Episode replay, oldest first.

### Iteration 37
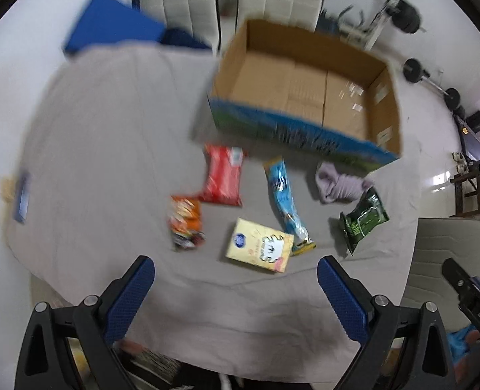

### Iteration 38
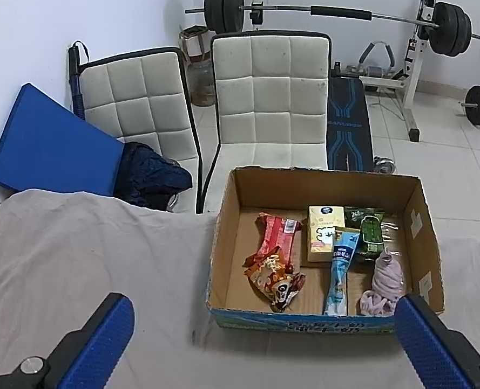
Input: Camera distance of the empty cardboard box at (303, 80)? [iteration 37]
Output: ~343 mm
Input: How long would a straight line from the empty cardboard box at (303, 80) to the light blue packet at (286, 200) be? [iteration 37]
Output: ~243 mm
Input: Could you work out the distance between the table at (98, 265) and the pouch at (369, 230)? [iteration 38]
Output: ~491 mm
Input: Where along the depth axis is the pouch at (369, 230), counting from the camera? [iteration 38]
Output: ~517 mm
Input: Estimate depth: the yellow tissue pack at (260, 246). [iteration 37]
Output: ~280 mm
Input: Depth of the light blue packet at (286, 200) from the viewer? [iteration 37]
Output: ~298 mm
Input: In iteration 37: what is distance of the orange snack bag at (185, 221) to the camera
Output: ~290 mm
